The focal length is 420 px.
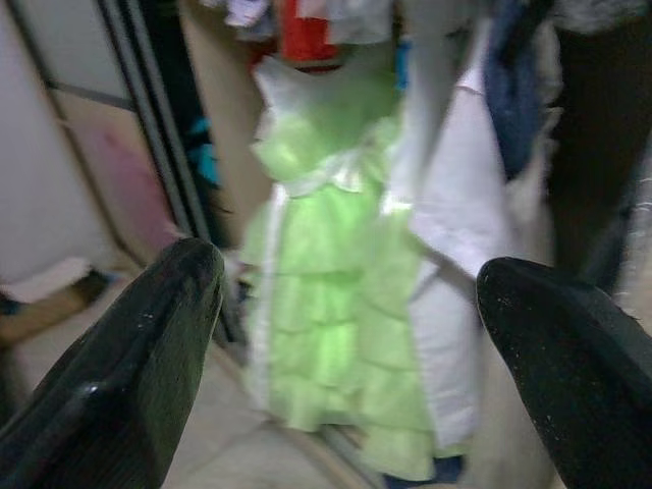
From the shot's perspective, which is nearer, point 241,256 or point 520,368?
point 520,368

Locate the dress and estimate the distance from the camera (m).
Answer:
(336,294), 0.687 m

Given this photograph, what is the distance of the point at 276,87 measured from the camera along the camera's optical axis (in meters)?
0.64

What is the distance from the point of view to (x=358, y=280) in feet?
2.09

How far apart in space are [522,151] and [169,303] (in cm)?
40.6

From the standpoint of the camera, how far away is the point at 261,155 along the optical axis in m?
0.65

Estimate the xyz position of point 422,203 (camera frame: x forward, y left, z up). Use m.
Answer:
(0.430, -0.097, 0.042)

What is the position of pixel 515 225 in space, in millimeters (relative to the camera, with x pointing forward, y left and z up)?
(422, -192, 18)

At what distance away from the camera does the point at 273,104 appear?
647 millimetres

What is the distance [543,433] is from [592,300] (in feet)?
0.09

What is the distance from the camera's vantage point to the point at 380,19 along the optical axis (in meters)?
0.44

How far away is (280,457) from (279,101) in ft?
2.40

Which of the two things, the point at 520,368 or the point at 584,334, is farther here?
the point at 520,368

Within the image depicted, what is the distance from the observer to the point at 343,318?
685 millimetres

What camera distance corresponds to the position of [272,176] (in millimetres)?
677

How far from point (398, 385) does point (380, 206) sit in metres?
0.24

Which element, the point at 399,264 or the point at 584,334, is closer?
the point at 584,334

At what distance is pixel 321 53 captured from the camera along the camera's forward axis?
0.50 metres
